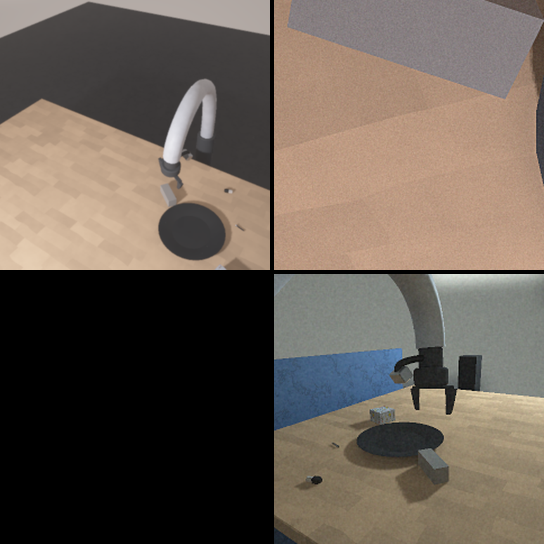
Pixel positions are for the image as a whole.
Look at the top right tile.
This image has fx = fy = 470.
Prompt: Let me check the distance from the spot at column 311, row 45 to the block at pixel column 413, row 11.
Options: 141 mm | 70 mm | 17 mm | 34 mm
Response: 70 mm

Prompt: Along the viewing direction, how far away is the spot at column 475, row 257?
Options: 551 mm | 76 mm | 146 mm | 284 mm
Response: 284 mm

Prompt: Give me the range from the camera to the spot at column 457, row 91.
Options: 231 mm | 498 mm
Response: 231 mm

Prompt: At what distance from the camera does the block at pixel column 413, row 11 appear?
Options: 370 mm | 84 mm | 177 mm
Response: 177 mm

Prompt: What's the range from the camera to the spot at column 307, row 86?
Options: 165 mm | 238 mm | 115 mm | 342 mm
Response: 238 mm

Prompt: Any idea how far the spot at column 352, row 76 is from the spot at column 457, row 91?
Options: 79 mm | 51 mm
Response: 51 mm

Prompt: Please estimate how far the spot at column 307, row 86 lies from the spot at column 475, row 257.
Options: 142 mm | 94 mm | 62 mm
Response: 142 mm

